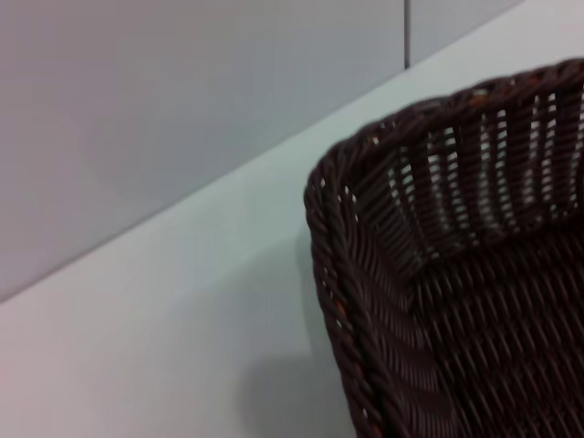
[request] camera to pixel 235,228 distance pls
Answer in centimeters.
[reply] Around 44 cm
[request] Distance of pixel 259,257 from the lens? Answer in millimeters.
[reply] Around 423 mm
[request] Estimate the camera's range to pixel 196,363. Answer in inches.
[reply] Around 15 in
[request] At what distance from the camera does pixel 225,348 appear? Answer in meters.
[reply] Around 0.39 m
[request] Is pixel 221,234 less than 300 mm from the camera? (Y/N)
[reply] N
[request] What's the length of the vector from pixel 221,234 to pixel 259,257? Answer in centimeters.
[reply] Around 4 cm
